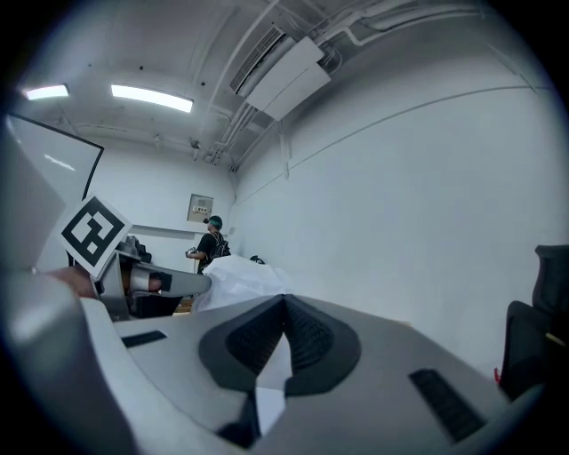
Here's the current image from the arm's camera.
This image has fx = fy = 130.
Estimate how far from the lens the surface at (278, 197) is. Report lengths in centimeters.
166.6cm, roughly.

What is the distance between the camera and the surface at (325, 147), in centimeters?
The surface at (325, 147) sits about 119.4cm away.

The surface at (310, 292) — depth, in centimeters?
I'd estimate 112.3cm.

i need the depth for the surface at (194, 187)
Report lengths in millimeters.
2432mm.

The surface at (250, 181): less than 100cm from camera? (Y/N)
N.

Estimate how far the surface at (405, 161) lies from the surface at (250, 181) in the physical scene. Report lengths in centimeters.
I'd say 232.7cm.

